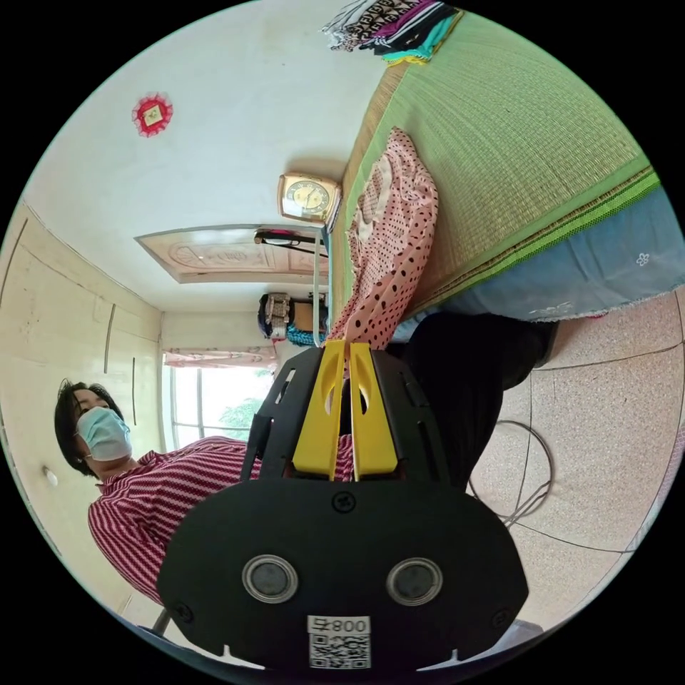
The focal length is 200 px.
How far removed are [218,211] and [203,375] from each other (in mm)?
2840

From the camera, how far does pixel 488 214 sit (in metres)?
0.186

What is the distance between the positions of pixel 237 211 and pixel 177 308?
256.8cm

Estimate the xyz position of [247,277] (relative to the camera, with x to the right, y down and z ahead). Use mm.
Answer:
(-1145, -876, 2188)

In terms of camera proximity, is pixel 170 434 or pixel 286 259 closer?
pixel 286 259

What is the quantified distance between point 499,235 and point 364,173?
749 mm

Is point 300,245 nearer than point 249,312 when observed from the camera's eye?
Yes

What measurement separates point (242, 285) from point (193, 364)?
1637 mm

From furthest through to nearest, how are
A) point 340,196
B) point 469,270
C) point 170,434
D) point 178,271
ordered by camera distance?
point 170,434 > point 178,271 > point 340,196 > point 469,270

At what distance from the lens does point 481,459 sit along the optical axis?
734 millimetres

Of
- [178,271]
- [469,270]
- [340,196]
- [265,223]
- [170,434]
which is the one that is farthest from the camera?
[170,434]

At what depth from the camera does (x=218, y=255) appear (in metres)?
1.703

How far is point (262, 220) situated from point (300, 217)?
0.321 m

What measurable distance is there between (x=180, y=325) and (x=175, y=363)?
66.9 centimetres

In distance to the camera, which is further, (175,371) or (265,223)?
(175,371)

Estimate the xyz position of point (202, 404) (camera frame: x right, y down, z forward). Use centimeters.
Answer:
(-244.1, 94.8, 294.0)

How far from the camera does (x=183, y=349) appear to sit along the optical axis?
2.736 meters

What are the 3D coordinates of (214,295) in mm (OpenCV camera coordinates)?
(-1832, -782, 2488)

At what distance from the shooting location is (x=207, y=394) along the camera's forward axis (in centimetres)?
298.2

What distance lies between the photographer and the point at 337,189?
37.78 inches

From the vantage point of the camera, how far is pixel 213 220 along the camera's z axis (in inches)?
46.21

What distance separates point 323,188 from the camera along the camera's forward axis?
0.985 m

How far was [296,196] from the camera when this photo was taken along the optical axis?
105.0cm
